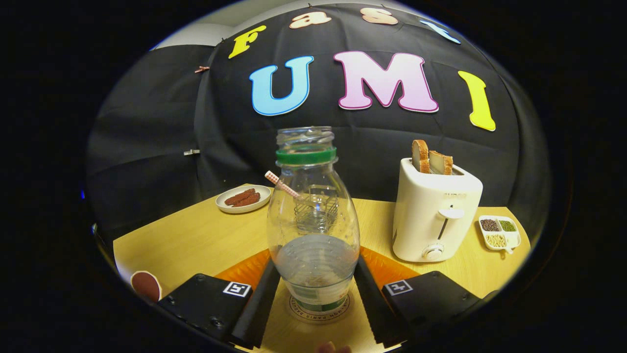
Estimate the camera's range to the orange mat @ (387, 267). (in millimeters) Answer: I'd say 92 mm.
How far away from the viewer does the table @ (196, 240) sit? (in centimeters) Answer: 28.7 cm or so.
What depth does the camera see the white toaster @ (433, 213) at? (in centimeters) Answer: 15.7 cm from the camera.
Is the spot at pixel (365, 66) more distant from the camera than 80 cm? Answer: no
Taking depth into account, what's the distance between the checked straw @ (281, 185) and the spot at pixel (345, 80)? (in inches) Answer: Approximately 21.6 in.
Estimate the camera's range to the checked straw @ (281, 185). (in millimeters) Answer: 86 mm.
